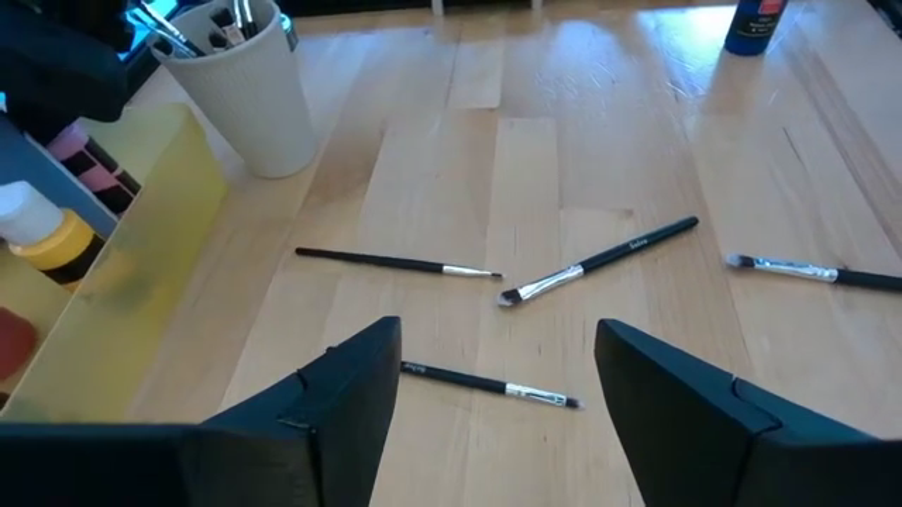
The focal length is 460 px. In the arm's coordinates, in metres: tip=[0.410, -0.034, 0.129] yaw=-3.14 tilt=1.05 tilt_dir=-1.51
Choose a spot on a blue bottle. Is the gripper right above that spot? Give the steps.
Blue bottle: pixel (753, 27)
Spot straight below the gripper: (506, 482)
Error right in the image ≈ 0.224 m
Error up in the image ≈ 0.324 m
Image right, in the arm's axes = (cos(yaw), sin(yaw)) = (cos(-3.14), sin(-3.14)) = (-1.000, -0.002)
Image up, in the arm's axes = (-sin(yaw), cos(yaw)) = (0.002, -1.000)
Move = error right × image right + error up × image up = 0.224 × (-1.000, -0.002) + 0.324 × (0.002, -1.000) = (-0.223, -0.324) m
New position = tip + move = (0.410, -0.034) + (-0.223, -0.324) = (0.187, -0.358) m
Distance to move = √((-0.223)² + (-0.324)²) = 0.393 m
Lined up (within 0.02 m)? 0.393 ≥ 0.02, so no
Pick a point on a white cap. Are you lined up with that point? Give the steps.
White cap: pixel (30, 213)
Spot straight below the gripper: (506, 482)
Error right in the image ≈ -0.225 m
Error up in the image ≈ 0.103 m
Image right, in the arm's axes = (cos(yaw), sin(yaw)) = (cos(-3.14), sin(-3.14)) = (-1.000, -0.002)
Image up, in the arm's axes = (-sin(yaw), cos(yaw)) = (0.002, -1.000)
Move = error right × image right + error up × image up = -0.225 × (-1.000, -0.002) + 0.103 × (0.002, -1.000) = (0.225, -0.103) m
New position = tip + move = (0.410, -0.034) + (0.225, -0.103) = (0.635, -0.137) m
Distance to move = √(0.225² + (-0.103)²) = 0.247 m
Lined up (within 0.02 m)? 0.247 ≥ 0.02, so no
